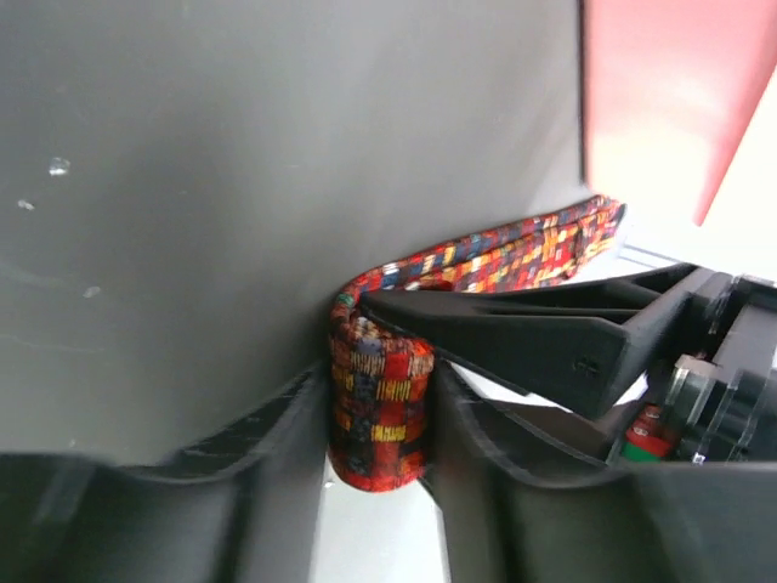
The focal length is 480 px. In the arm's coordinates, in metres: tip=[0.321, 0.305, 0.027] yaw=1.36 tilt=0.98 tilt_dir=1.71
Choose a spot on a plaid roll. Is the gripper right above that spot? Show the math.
Plaid roll: pixel (381, 367)
Spot straight below the gripper: (343, 344)
Gap right in the image ≈ -0.019 m (measured in the arm's xy plane; from this camera angle, the point appears right of the landing spot)
Gap up in the image ≈ 0.020 m (measured in the arm's xy plane; from this camera angle, the point appears below the landing spot)
Image right, in the arm's axes = (cos(yaw), sin(yaw)) = (cos(1.36), sin(1.36)) = (0.209, 0.978)
Image up, in the arm's axes = (-sin(yaw), cos(yaw)) = (-0.978, 0.209)
Move = gap right × image right + gap up × image up = -0.019 × (0.209, 0.978) + 0.020 × (-0.978, 0.209) = (-0.024, -0.014) m
Goal = tip + move = (0.321, 0.305) + (-0.024, -0.014) = (0.297, 0.291) m
Distance to move = √((-0.024)² + (-0.014)²) = 0.028 m
Lined up (within 0.02 m)? 0.028 ≥ 0.02, so no
